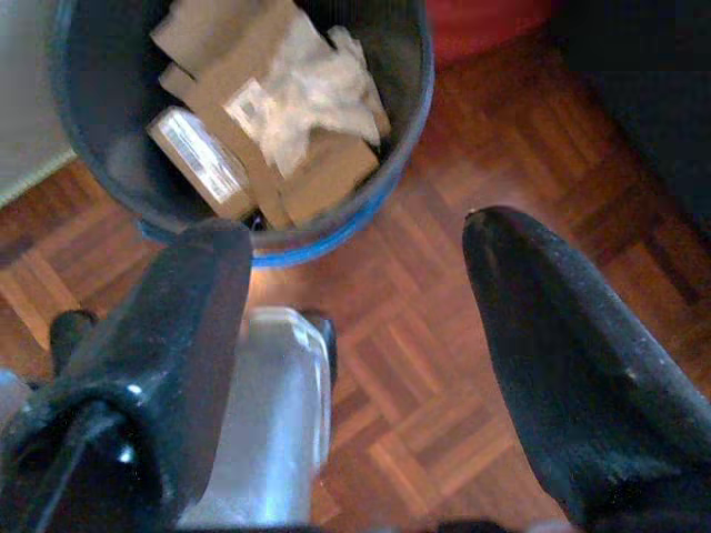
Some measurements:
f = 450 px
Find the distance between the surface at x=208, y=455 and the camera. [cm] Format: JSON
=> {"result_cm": 7}
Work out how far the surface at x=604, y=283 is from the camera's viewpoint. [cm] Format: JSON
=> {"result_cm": 7}
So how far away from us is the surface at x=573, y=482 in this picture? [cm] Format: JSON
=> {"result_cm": 6}
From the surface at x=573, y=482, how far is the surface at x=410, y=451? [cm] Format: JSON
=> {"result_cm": 59}
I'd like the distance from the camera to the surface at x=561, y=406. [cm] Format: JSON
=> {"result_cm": 7}
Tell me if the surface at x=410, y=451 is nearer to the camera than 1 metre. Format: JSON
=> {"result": true}
